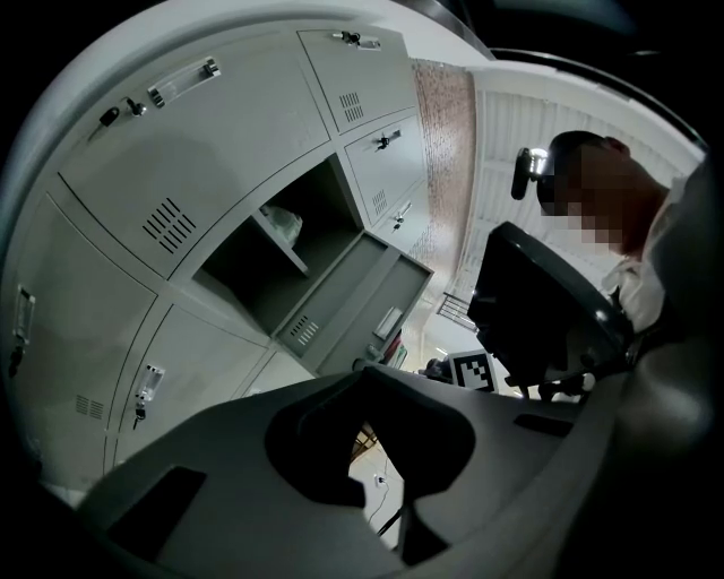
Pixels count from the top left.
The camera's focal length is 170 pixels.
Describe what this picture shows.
A fisheye view from a gripper shows grey metal lockers with keys in their locks, one of them open with a clear plastic bag inside, and a person with a blurred face wearing a headlamp on the right.

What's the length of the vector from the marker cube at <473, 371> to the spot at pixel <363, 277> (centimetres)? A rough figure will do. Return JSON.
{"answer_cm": 36}

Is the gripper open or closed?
I can't tell for certain from this view

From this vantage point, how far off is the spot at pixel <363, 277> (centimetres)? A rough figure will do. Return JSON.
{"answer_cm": 48}

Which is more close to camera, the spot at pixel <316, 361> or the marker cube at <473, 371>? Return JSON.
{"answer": "marker cube at <473, 371>"}

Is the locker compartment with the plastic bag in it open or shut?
Open

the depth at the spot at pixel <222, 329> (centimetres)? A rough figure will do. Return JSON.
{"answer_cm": 30}

